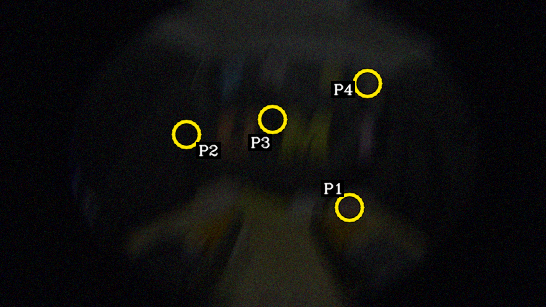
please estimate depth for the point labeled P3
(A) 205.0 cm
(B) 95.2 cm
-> B
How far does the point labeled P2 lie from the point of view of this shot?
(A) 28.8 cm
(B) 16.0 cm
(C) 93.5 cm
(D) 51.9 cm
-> C
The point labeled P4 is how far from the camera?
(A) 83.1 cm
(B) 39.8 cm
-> A
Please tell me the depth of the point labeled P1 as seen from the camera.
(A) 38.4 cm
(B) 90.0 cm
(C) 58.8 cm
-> C
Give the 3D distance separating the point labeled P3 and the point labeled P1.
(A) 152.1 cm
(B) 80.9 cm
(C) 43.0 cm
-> B
